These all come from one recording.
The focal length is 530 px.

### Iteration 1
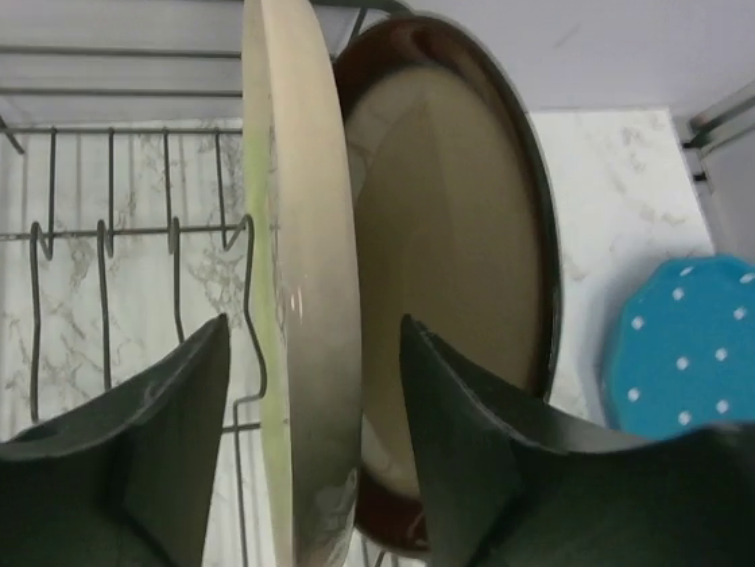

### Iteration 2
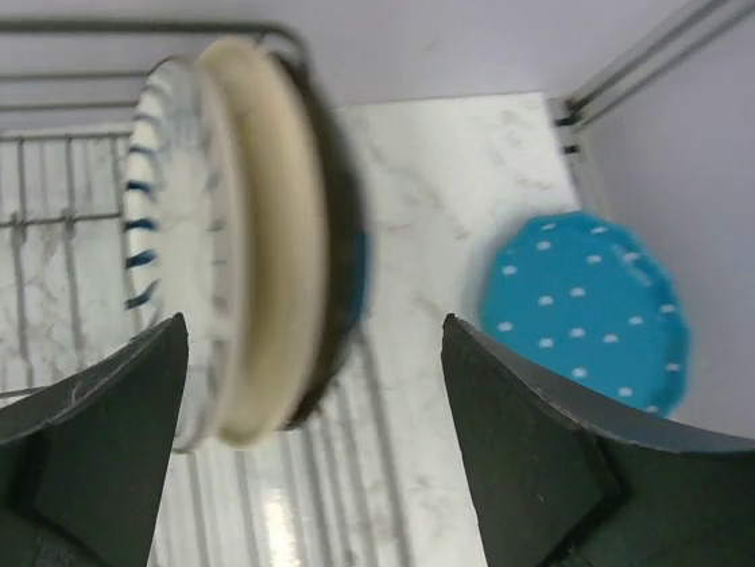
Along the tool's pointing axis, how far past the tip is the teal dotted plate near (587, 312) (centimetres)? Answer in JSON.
{"value_cm": 17.3}

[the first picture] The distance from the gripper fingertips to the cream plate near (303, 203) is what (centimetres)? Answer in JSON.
{"value_cm": 5.1}

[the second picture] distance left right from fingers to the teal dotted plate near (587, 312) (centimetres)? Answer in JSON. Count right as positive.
{"right_cm": 23.1}

